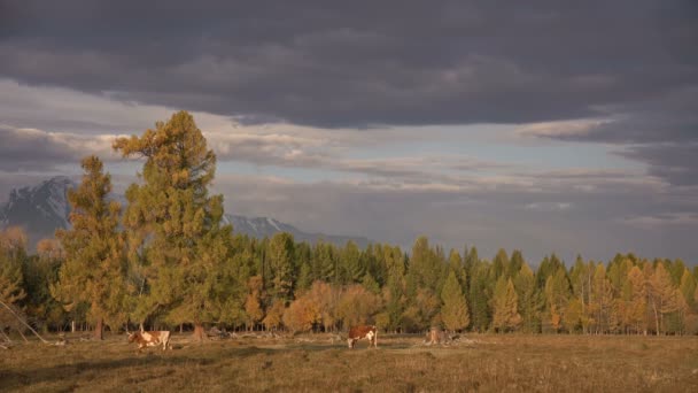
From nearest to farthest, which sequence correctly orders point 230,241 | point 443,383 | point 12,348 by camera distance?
point 443,383 < point 12,348 < point 230,241

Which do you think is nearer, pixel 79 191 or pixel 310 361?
pixel 310 361

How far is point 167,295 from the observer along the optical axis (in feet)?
143

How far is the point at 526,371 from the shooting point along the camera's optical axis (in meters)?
26.5

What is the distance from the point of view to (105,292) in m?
50.9

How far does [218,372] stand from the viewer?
2620cm

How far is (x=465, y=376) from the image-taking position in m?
24.4

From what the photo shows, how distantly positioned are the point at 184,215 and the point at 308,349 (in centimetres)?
1250

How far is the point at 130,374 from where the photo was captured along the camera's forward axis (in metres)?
25.3

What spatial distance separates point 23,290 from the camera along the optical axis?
74438 mm

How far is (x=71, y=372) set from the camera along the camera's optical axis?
1004 inches

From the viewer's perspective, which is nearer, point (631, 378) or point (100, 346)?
point (631, 378)

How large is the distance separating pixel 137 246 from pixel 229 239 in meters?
7.28

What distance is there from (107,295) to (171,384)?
32.0m

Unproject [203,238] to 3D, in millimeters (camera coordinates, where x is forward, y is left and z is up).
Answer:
(44281, 10078, -2908)

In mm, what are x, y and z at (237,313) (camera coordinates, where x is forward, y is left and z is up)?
(46312, 8124, -8457)

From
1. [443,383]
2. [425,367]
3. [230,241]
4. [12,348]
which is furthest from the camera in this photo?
[230,241]

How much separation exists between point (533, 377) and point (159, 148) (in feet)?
103

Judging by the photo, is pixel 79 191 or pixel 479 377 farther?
pixel 79 191

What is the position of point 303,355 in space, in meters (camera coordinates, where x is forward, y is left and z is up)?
(33.53, 2.38, -8.36)

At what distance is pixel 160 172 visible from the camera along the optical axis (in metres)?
45.3

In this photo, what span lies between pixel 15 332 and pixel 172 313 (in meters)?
26.8

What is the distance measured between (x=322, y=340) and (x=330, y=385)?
35935 mm
